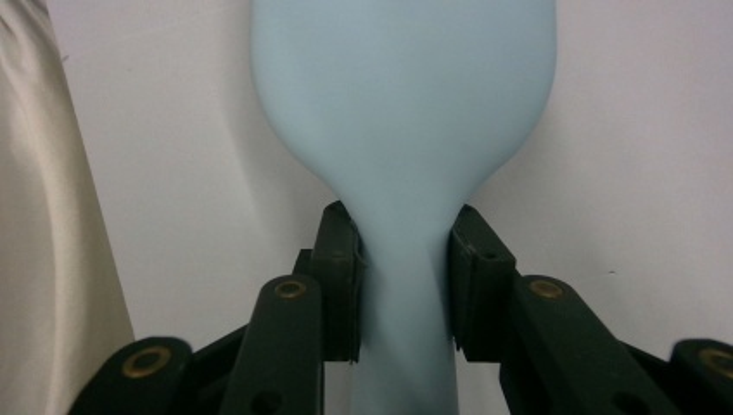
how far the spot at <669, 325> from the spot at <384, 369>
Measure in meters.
0.088 metres
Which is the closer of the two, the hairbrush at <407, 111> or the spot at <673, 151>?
The hairbrush at <407, 111>
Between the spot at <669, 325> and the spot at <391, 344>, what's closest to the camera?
The spot at <391, 344>
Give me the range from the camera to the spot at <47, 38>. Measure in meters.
0.145 metres
